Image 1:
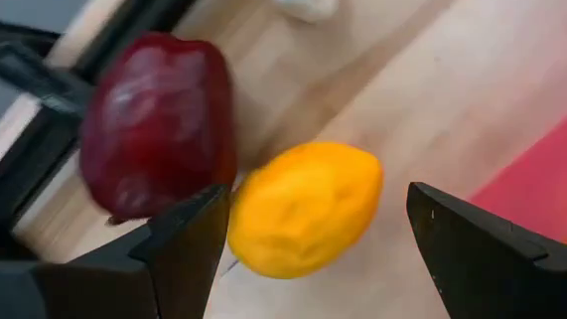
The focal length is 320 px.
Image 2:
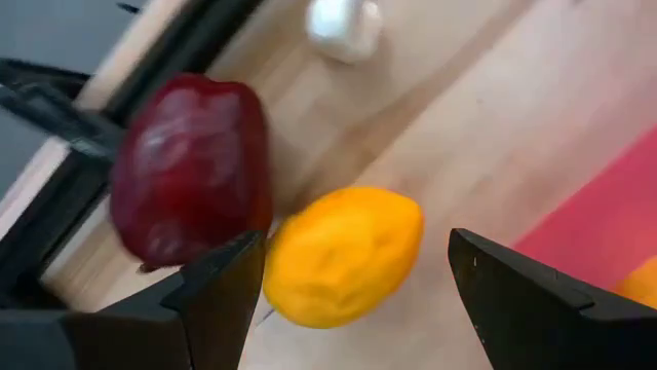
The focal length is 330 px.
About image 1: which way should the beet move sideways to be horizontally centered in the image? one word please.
right

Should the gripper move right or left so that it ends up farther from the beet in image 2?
right

